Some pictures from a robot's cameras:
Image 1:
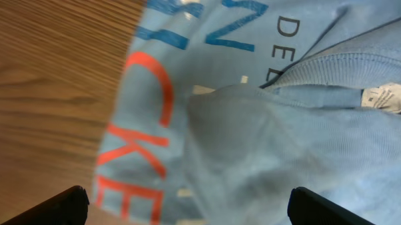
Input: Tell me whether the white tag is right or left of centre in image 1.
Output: right
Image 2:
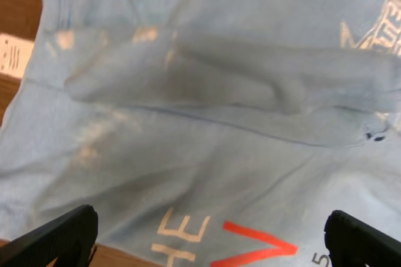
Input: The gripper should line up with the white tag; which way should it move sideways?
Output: left
